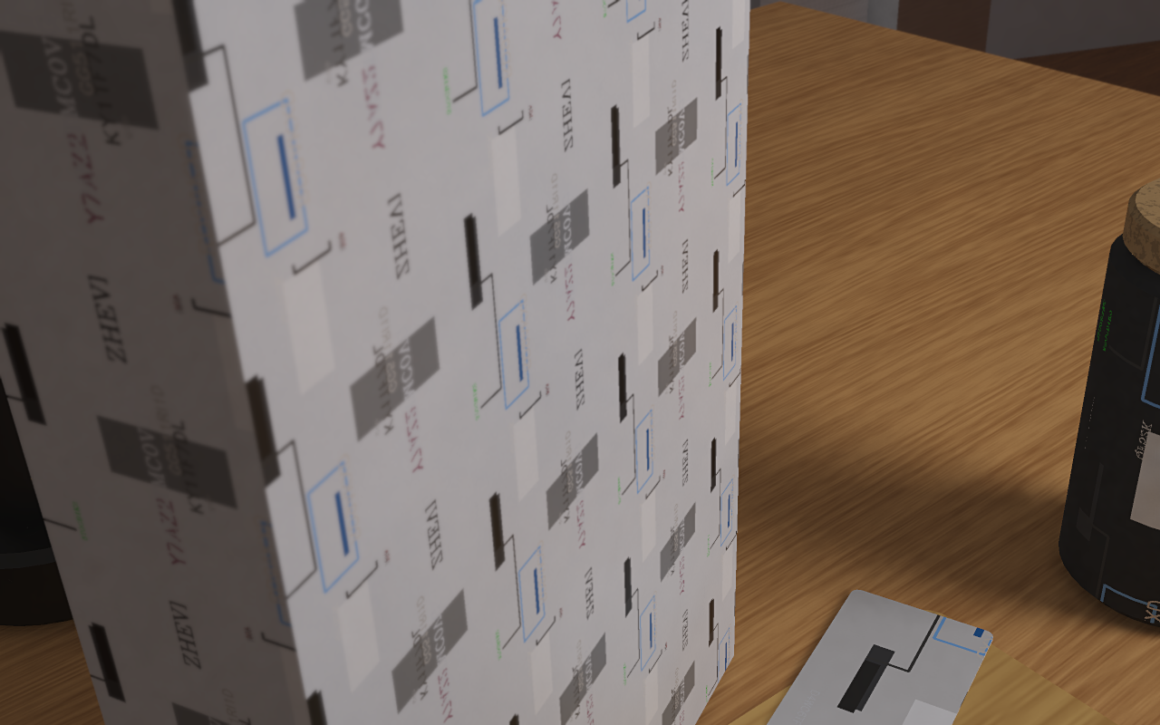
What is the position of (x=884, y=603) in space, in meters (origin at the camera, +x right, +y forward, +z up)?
(0.115, 0.502, -0.090)

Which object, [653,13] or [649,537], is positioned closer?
[653,13]

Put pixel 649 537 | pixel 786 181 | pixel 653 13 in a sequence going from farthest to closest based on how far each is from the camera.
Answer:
pixel 786 181 → pixel 649 537 → pixel 653 13

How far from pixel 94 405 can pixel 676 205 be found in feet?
0.556

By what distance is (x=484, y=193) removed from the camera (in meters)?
0.252

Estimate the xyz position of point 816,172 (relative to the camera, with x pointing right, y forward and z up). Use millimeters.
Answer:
(154, 871, 124)

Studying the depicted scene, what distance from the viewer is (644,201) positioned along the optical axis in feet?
1.060

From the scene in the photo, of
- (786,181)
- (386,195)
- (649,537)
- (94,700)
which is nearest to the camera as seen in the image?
(386,195)

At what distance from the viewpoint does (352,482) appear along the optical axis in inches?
9.05

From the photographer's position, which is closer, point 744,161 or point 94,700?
point 744,161

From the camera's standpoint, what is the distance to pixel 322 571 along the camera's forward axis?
227 millimetres

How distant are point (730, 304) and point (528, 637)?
0.133 metres

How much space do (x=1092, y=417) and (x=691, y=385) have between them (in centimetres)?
17.9

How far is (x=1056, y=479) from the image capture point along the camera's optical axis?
1.866 feet

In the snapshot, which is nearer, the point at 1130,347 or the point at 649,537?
the point at 649,537

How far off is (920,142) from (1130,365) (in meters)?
0.487

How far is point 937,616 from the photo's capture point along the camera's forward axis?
19.47 inches

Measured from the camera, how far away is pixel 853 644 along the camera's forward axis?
1.586ft

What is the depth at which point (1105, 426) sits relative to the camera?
468 mm

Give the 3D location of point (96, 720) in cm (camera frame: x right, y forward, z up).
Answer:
(-16.9, 46.8, -12.5)

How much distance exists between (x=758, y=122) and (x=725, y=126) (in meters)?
0.606

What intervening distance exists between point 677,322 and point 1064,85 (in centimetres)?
74.6

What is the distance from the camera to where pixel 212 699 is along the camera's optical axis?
0.799 ft
